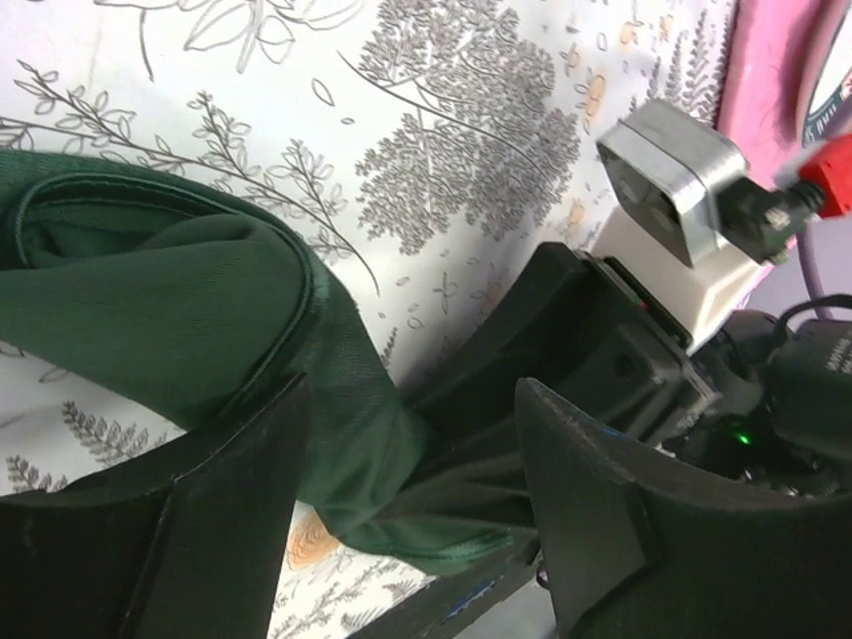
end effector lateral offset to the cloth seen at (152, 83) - 5.4 cm to the left
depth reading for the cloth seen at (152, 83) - 10.9 cm
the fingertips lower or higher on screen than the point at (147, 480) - higher
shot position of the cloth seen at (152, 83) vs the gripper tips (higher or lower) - higher
